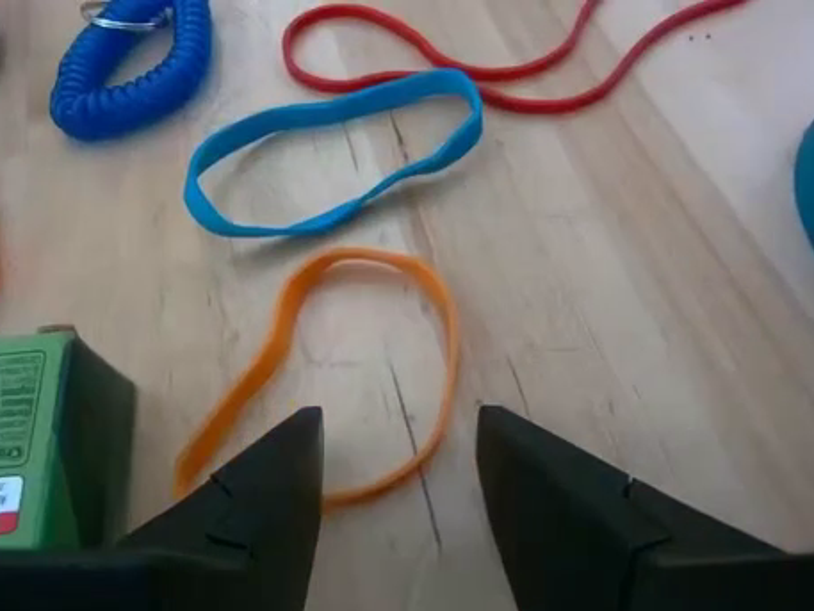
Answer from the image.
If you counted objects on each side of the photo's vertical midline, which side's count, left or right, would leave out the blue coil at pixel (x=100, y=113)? Right.
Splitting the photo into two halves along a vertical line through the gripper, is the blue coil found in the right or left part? Left.
